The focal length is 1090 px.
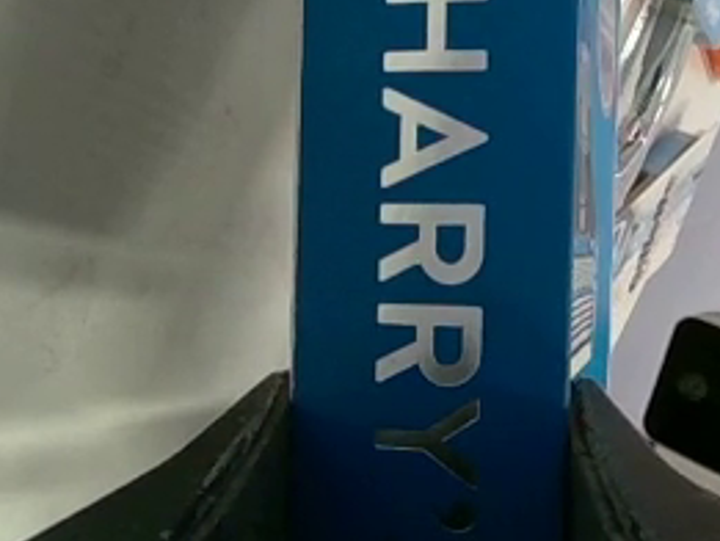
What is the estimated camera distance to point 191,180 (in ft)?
0.773

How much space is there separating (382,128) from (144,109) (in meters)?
0.094

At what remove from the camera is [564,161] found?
12.4 centimetres

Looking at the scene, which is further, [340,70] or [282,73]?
[282,73]

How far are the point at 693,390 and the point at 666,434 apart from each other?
16 millimetres

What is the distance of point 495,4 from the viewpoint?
0.414 feet

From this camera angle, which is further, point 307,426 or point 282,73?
point 282,73

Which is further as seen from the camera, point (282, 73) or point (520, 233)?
point (282, 73)

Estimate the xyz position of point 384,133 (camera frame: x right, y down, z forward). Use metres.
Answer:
(0.003, -0.016, 0.129)

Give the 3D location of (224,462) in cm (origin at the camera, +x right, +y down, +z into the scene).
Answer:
(-1.3, 1.9, 10.9)

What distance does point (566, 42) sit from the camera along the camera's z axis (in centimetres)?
12.4

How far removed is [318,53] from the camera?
0.132 m

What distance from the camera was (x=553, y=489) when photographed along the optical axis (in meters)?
0.124

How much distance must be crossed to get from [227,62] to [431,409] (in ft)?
0.400

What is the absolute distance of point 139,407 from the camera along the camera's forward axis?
0.259m

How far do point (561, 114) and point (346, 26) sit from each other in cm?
2.8

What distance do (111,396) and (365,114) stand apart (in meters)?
0.137

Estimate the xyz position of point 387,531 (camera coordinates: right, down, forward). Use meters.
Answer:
(0.003, 0.031, 0.128)

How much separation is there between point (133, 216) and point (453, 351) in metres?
0.114

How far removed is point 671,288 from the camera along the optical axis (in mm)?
876

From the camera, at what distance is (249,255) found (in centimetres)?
27.3
